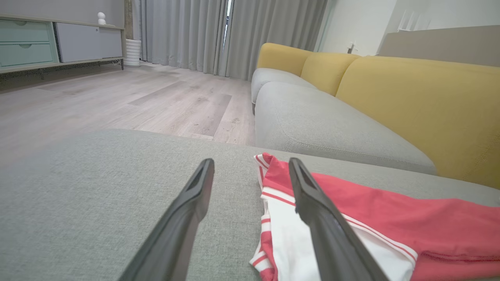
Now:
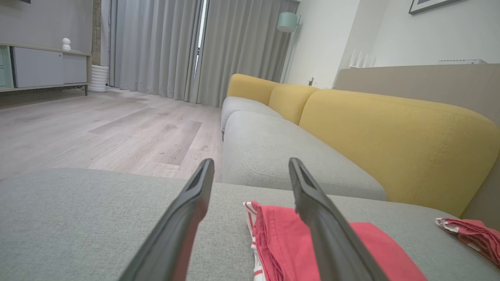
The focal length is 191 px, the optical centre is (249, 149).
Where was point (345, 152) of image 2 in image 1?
[389, 125]
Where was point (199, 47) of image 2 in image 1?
[228, 16]
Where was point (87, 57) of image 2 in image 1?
[121, 30]
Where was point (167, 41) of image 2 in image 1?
[196, 10]
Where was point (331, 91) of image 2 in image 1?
[375, 58]
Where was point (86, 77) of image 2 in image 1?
[121, 51]
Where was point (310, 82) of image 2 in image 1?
[349, 50]
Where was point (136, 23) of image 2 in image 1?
out of view
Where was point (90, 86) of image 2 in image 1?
[125, 61]
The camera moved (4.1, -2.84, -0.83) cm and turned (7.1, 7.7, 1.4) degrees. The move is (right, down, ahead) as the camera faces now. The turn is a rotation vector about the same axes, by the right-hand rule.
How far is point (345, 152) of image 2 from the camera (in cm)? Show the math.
Match in image 1: (389, 125)
Lens distortion: small
With the camera's turn undone = (389, 125) rotated by (-7.1, -7.7, -1.4) degrees = (352, 147)
Disparity in x = 352 - 345 = 7 px, too small to triangulate
Depth ≈ 100.4 cm
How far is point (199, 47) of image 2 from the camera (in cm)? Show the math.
Match in image 1: (228, 16)
Lens distortion: small
With the camera's turn undone = (228, 16) rotated by (-7.1, -7.7, -1.4) degrees = (201, 47)
Disparity in x = 201 - 199 = 2 px, too small to triangulate
Depth ≈ 323.0 cm
